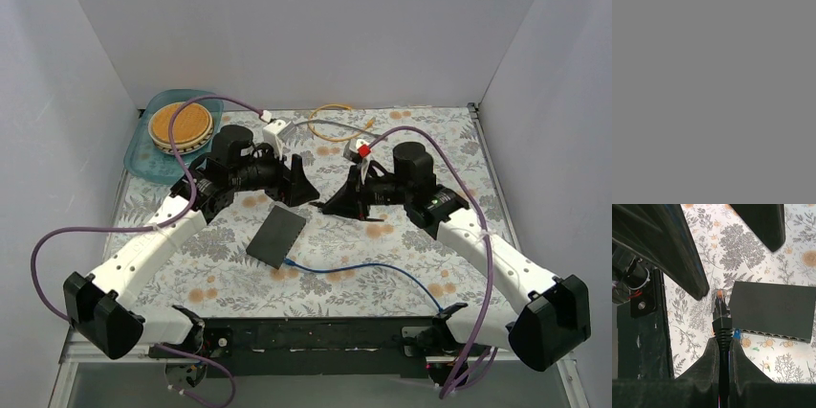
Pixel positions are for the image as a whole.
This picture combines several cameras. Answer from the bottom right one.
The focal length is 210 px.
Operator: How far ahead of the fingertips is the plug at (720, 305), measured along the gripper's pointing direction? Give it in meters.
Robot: 0.012 meters.
